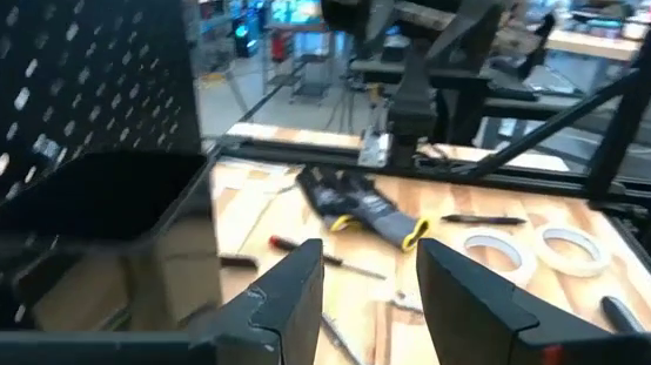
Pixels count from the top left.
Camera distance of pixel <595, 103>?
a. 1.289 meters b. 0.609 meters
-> b
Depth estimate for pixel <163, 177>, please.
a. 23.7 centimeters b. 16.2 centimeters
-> a
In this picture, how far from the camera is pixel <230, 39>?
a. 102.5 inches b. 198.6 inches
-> b
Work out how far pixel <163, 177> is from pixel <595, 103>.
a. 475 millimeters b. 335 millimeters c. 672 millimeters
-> c
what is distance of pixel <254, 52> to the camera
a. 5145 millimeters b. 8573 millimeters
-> a
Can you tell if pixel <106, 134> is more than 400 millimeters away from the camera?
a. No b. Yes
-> a
